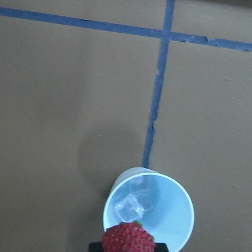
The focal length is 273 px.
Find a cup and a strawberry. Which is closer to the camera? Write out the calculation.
Cup: pixel (170, 214), depth: about 27.0 cm
Strawberry: pixel (127, 239), depth: about 14.3 cm
Comparison: 14.3 < 27.0
Answer: strawberry
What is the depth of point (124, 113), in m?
0.318
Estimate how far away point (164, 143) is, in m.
0.318
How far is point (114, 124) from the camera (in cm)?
31.8
